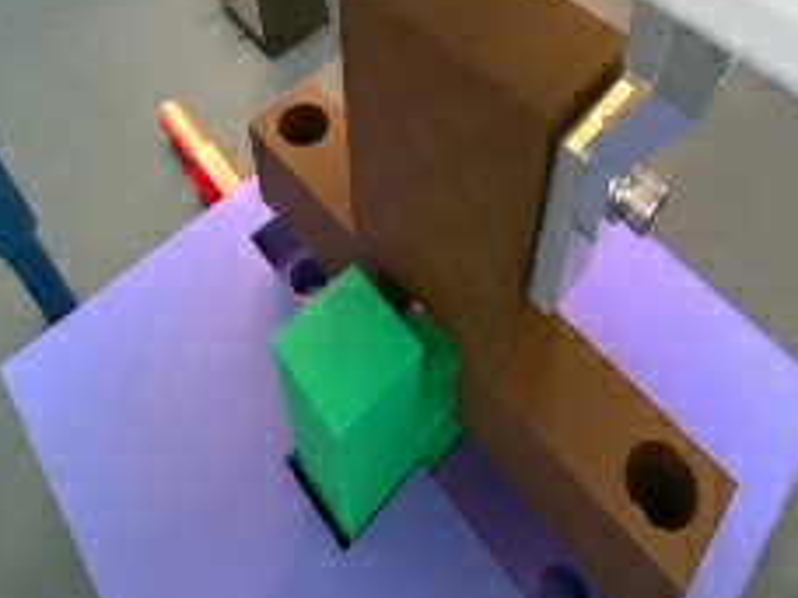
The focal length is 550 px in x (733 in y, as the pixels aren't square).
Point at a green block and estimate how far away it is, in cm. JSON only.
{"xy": [348, 365], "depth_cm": 14.9}
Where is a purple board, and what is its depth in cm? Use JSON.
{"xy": [155, 417], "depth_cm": 19.8}
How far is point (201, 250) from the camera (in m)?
0.23
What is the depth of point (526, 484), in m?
0.17
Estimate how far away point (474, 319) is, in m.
0.15
